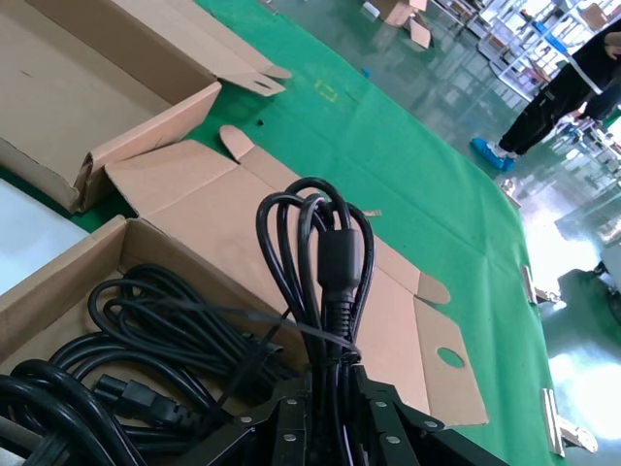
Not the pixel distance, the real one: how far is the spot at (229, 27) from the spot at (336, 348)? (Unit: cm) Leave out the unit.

55.4

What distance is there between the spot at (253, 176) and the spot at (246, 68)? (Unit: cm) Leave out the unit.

19.6

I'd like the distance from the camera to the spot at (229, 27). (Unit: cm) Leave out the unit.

55.3

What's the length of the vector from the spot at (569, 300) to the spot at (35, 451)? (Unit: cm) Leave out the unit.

321.6

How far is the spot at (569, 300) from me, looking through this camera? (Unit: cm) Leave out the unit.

268.9

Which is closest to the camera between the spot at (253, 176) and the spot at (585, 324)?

spot at (253, 176)

